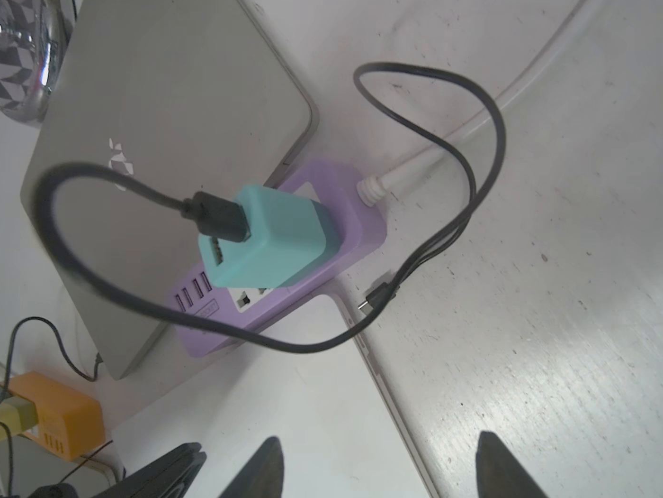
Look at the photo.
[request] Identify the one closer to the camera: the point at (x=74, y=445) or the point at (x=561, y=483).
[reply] the point at (x=561, y=483)
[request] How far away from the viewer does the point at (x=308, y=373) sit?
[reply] about 0.191 m
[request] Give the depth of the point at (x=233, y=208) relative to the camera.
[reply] about 0.121 m
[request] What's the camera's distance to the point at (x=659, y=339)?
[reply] about 0.119 m
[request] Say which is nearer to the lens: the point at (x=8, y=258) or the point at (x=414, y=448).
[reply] the point at (x=414, y=448)
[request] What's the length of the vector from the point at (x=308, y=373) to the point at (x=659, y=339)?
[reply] about 0.166 m
